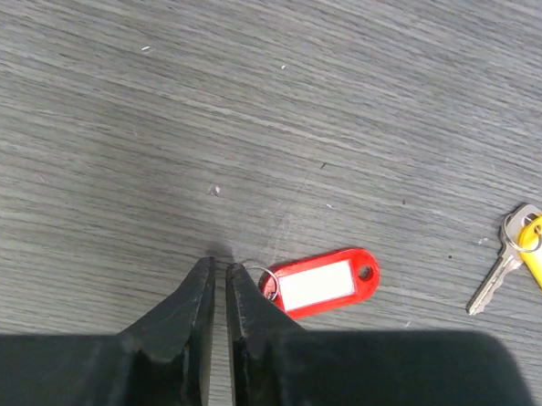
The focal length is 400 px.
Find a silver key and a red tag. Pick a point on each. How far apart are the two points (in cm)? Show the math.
Silver key: pixel (509, 260), depth ≈ 17.1 cm
Red tag: pixel (327, 282), depth ≈ 15.9 cm
Difference in the image plane ≈ 8.4 cm
Depth difference = 17.1 − 15.9 = 1.2 cm
Total distance = √(difference in the image plane² + depth difference²) = √(8.4² + 1.2²) = 8.5 cm
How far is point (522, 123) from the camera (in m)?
0.160
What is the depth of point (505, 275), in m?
0.173
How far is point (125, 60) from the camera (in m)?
0.133
